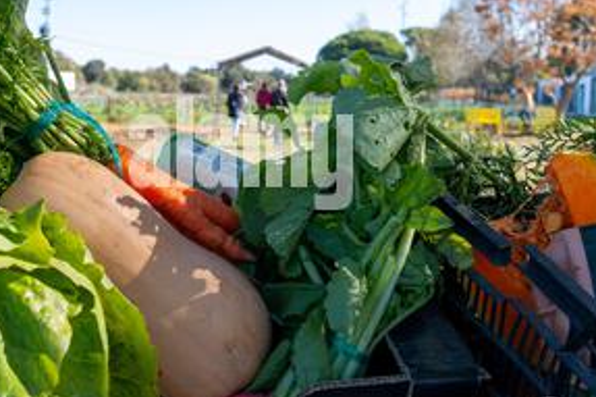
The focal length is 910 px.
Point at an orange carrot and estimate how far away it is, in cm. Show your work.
Position in the image: (185, 206)
Opposite edges: (119, 154), (252, 258)
Apparent span = √((252 − 119)² + (258 − 154)²) = 169 px
True span ≈ 13.5 cm
Distance from the camera = focal length × true span ÷ apparent span = 910 × 13.5 ÷ 169 = 72.7 cm
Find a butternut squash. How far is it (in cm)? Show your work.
Position in the image: (158, 279)
Opposite edges: (44, 154), (250, 379)
Apparent span = √((250 − 44)² + (379 − 154)²) = 305 px
True span ≈ 21.8 cm
Distance from the camera = focal length × true span ÷ apparent span = 910 × 21.8 ÷ 305 = 65.0 cm
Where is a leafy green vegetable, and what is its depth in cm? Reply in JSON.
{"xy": [354, 240], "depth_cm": 63.3}
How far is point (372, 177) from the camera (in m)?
0.649
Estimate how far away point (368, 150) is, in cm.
62.4
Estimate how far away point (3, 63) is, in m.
0.683
